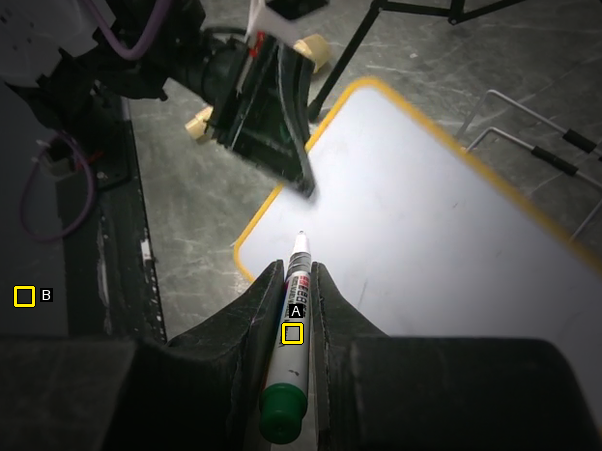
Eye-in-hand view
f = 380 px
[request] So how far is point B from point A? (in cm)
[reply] About 53.8 cm, straight-line.
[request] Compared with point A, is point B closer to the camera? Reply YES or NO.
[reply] NO
